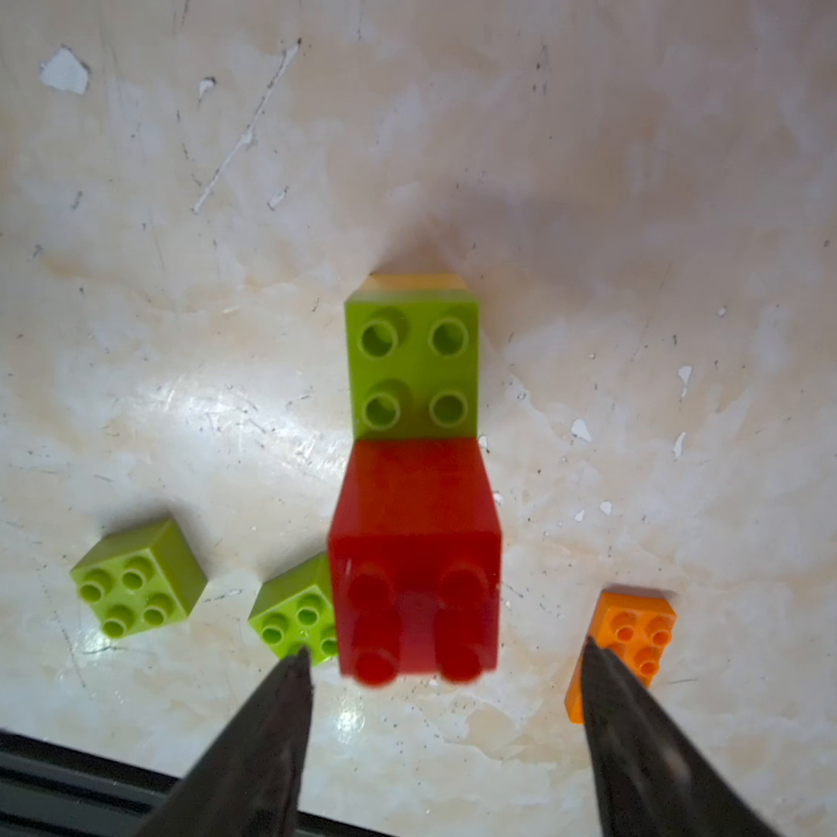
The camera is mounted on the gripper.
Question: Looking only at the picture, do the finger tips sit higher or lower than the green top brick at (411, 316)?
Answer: In the picture, the finger tips appear lower than the green top brick at (411, 316).

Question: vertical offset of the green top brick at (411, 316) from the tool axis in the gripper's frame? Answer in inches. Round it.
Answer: You'd move 2 in up.

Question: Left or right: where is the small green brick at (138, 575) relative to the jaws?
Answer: It's left for the small green brick at (138, 575).

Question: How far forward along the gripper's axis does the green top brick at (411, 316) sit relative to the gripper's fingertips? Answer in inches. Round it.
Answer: 2 in ahead.

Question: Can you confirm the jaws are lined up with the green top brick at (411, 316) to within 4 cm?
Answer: No

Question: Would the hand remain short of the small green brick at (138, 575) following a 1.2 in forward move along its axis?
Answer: Yes

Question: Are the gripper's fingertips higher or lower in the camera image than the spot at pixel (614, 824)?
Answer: In the camera image, the gripper's fingertips appear higher than the spot at pixel (614, 824).

